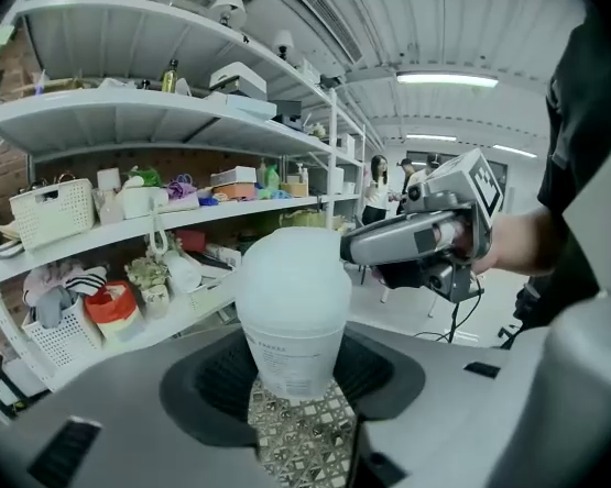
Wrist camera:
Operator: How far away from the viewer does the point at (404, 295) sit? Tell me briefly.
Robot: The camera is 172 cm from the point at (404, 295).
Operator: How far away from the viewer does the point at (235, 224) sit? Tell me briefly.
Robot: The camera is 136 cm from the point at (235, 224).
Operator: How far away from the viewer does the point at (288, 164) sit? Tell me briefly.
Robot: The camera is 168 cm from the point at (288, 164).
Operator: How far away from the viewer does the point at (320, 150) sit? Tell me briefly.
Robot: The camera is 118 cm from the point at (320, 150).
